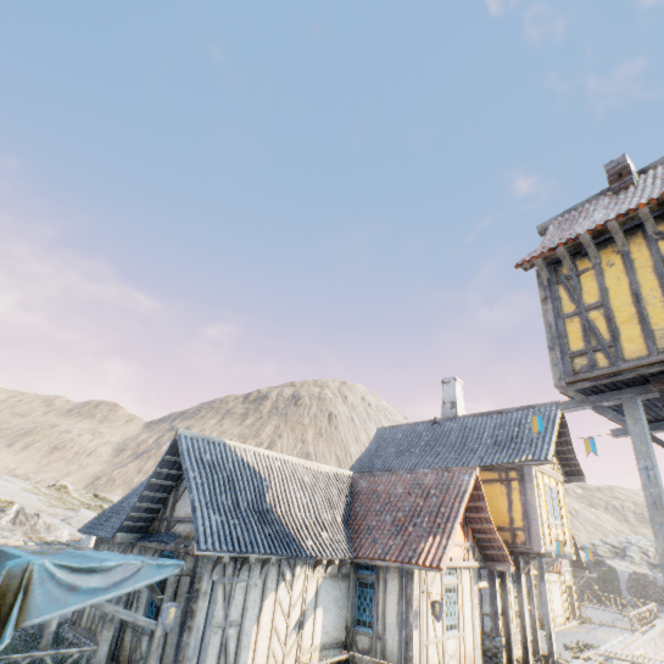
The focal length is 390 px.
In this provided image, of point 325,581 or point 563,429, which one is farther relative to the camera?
point 563,429

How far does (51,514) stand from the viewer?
2597 cm

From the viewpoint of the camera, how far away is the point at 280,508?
1170 cm

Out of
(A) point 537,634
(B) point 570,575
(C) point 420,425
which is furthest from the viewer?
(B) point 570,575

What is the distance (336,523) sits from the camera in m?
12.9

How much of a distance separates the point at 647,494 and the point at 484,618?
11.0m

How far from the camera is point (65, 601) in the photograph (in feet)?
24.5

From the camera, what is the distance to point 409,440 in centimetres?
2015

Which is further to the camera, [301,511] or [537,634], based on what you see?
[537,634]

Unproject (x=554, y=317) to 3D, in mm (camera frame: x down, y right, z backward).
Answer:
(-283, 4818, -8146)

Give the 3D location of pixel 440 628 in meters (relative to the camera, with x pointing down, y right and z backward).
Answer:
(8.80, 3.23, -10.84)

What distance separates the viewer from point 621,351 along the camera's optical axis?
6.86 meters

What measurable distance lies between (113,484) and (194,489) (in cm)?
7524

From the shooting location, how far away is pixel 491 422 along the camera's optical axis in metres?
17.8

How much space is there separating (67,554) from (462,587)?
37.5 feet

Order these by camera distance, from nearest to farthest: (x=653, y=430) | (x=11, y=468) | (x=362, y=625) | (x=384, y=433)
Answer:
1. (x=653, y=430)
2. (x=362, y=625)
3. (x=384, y=433)
4. (x=11, y=468)

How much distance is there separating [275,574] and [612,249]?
1122cm

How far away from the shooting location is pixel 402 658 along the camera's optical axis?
385 inches

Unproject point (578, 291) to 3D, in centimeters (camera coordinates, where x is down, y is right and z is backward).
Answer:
(-81, 518, -794)

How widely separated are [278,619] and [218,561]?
2620 millimetres

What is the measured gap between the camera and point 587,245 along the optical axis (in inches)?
311

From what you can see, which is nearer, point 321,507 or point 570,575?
point 321,507

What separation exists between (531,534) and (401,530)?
5611 millimetres
